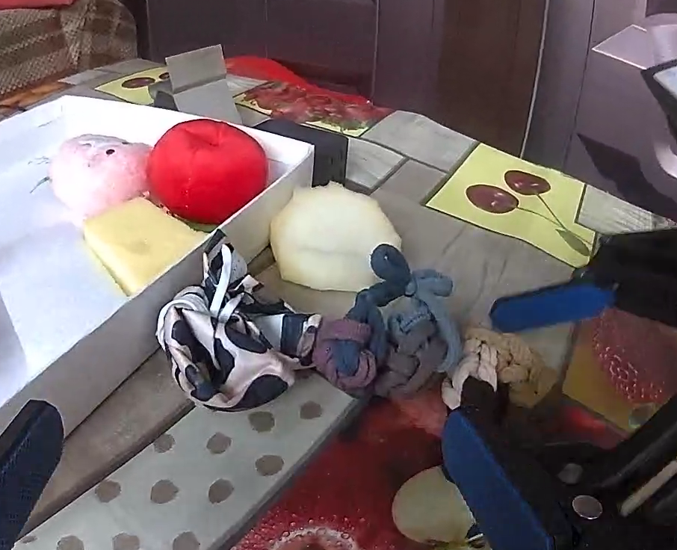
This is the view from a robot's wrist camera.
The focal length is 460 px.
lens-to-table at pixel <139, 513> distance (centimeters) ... 12.6
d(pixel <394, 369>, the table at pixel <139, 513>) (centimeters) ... 10.1
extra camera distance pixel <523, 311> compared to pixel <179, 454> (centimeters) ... 5.2
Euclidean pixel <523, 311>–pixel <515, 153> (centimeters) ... 34.9
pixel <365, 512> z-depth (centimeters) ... 14.0
